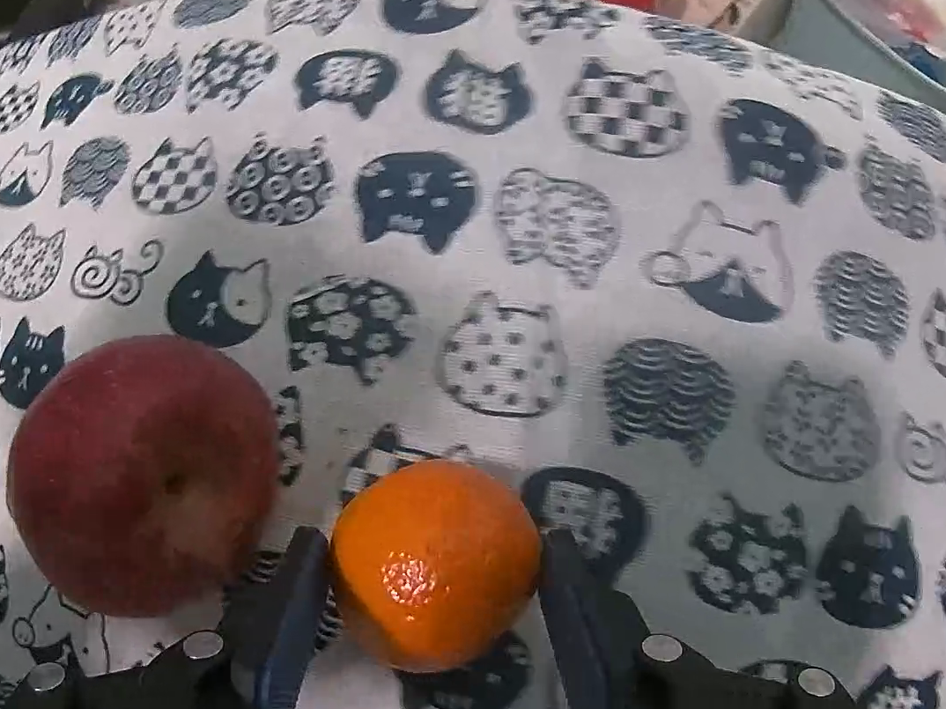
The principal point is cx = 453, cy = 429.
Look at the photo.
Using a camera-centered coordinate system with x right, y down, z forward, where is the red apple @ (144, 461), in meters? -0.058, 0.011, 0.100
